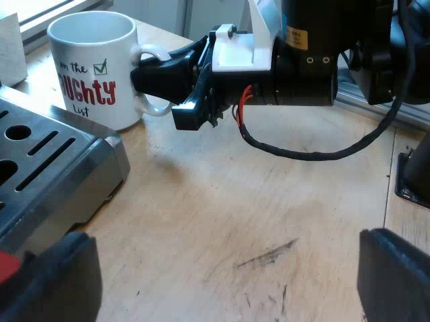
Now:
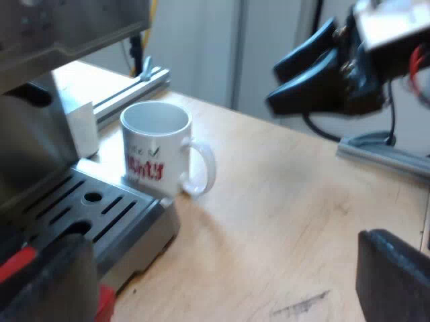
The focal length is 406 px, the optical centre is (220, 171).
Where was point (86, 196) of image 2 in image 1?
[10, 130]
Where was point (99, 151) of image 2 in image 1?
[28, 78]
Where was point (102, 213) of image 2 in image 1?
[30, 154]
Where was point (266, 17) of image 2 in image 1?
out of view
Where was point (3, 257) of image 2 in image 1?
out of view
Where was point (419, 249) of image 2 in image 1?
[386, 194]
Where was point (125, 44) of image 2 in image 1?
out of view
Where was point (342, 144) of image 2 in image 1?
hidden
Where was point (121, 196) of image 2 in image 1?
[55, 133]
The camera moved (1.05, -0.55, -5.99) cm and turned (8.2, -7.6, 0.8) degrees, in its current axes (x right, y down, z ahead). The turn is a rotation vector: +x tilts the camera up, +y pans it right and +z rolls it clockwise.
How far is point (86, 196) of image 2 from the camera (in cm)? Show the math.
Same point in image 1: (10, 130)
Lens distortion: small
Corrected for the turn = (10, 130) rotated by (-8.2, 7.6, -0.8) degrees = (75, 191)
Disparity in x = 75 − 86 = -11 px
Pixels from centre = 75 − 220 = -145 px
Depth = (focal length × move right − pixels from centre × move ahead) / disparity = (406 × 1.05 − (-145) × (-5.99)) / (-11) = (426.3 − 868.55) / (-11) = -442.25 / (-11) = 40.2 cm
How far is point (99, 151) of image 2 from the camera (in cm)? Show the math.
Same point in image 1: (28, 78)
Lens distortion: small
Corrected for the turn = (28, 78) rotated by (-8.2, 7.6, -0.8) degrees = (93, 143)
Disparity in y = 143 − 151 = -8 px, too small to triangulate
Depth ≈ 56.8 cm
